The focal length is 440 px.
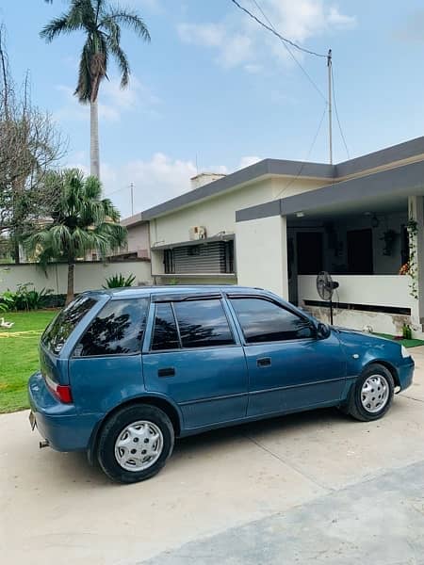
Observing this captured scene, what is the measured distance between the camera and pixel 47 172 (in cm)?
1241

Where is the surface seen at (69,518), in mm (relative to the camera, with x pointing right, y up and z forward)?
(-1027, -1698, 3137)

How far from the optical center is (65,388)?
343 centimetres

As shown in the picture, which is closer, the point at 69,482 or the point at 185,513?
the point at 185,513

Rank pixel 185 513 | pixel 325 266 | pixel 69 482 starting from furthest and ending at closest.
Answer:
1. pixel 325 266
2. pixel 69 482
3. pixel 185 513

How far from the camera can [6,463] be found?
4113 mm

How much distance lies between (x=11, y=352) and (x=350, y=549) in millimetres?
8301

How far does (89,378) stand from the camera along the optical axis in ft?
11.4

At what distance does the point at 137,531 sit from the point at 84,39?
25834 mm

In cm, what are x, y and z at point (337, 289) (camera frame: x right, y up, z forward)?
(313, -18, 1086)

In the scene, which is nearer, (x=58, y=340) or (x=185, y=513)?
(x=185, y=513)

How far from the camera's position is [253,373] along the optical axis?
4078 mm

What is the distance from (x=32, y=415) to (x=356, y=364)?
3.23m

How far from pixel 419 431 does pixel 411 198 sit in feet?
19.4

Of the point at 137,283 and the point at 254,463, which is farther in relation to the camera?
the point at 137,283

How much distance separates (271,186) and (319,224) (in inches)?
115

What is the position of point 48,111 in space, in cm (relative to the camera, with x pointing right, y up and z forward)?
(-459, 481, 1226)

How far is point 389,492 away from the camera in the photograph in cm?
331

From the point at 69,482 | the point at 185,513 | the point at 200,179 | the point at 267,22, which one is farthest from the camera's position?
the point at 200,179

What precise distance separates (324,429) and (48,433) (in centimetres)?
273

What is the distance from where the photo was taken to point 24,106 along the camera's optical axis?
35.9ft

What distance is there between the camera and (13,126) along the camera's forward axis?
385 inches

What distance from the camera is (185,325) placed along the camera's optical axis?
4.01 m
